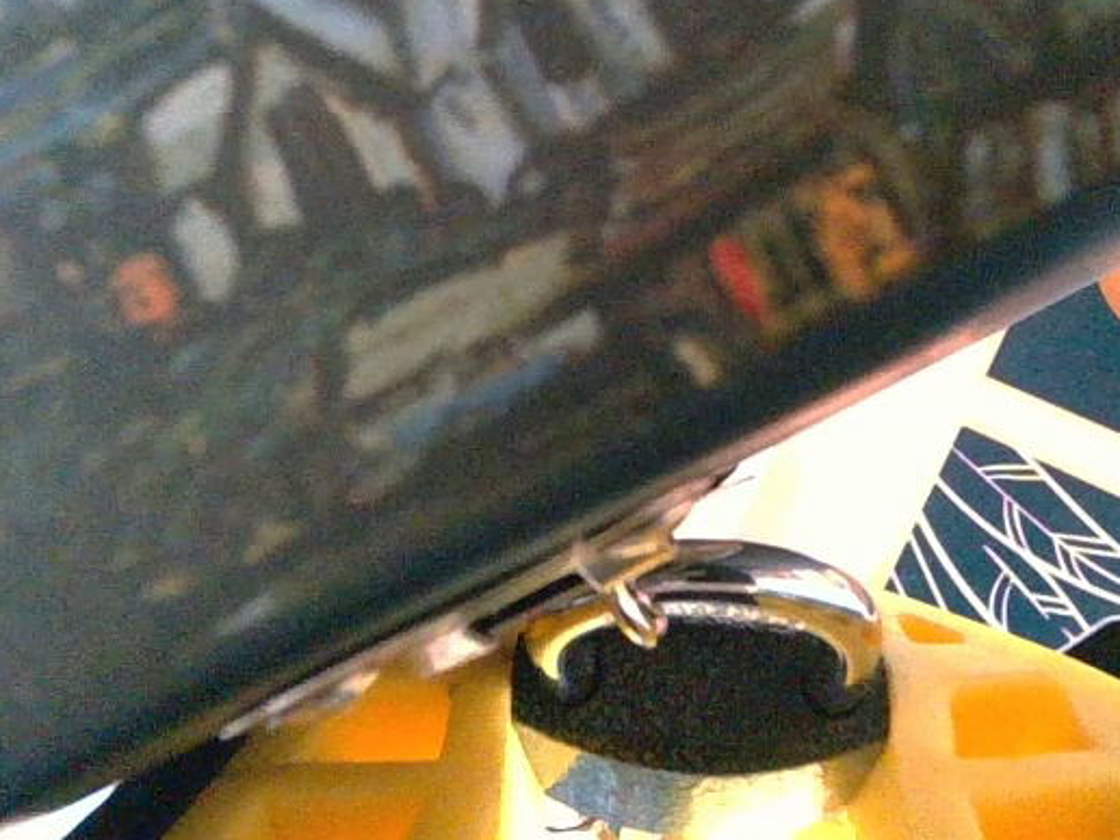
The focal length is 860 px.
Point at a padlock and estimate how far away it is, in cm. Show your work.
Position in the image: (705, 700)
Edges: (514, 689), (887, 689)
Apparent span = 887 − 514 = 373 px
Actual span ≈ 3.1 cm
Distance = focal length × actual span / apparent span = 860 × 3.1 / 373 = 7.1 cm
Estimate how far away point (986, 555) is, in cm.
64.4
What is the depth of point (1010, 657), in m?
0.074
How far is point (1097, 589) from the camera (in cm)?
61.1
